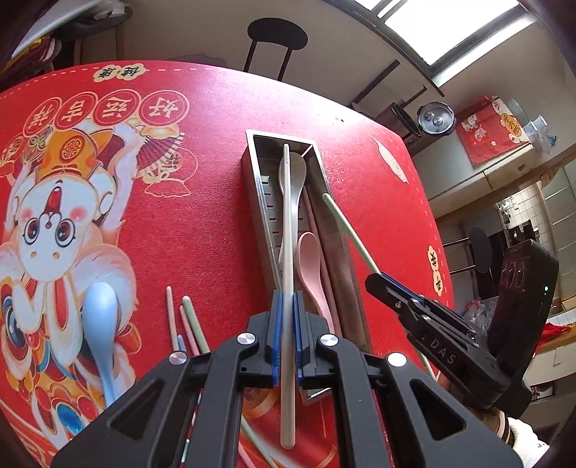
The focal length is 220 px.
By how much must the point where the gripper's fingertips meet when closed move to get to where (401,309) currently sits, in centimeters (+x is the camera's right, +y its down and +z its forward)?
(8.7, 1.8, 1.6)

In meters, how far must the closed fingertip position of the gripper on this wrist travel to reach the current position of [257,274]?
0.10

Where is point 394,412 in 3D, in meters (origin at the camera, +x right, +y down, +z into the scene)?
(0.035, 0.055, 0.048)

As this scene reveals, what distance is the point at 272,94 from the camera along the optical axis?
33.3 centimetres

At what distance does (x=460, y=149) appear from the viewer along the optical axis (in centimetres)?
118.8

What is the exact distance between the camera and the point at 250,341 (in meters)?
0.08

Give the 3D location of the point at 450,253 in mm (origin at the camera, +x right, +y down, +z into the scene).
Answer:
(2067, 171, 2223)

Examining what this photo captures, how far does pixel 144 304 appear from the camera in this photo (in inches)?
6.34

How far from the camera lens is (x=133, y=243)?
0.563ft

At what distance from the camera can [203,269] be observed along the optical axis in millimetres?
198

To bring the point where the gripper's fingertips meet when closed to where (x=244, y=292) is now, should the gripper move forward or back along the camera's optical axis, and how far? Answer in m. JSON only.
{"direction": "forward", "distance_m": 0.080}

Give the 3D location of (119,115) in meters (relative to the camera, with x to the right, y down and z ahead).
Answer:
(-0.216, -0.161, 0.191)

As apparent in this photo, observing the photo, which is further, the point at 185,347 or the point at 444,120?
the point at 444,120

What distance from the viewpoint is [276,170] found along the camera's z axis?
276 millimetres

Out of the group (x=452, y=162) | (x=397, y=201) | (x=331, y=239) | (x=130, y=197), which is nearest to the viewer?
(x=130, y=197)

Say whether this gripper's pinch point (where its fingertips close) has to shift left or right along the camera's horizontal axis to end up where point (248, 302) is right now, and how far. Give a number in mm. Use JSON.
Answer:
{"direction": "left", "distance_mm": 36}

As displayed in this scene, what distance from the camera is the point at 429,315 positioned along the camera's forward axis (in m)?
0.12

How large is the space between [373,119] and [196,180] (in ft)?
4.39

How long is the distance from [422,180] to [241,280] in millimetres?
1851

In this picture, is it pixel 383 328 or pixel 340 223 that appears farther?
pixel 383 328

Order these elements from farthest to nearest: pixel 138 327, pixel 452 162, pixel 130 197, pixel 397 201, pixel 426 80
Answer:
pixel 452 162
pixel 426 80
pixel 397 201
pixel 130 197
pixel 138 327

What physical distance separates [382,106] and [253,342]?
163.8 cm

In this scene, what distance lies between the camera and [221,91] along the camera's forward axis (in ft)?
0.92

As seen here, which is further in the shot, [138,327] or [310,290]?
[310,290]

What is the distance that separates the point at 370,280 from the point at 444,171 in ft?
5.73

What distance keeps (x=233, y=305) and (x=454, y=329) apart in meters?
0.19

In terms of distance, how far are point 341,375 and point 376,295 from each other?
0.410 feet
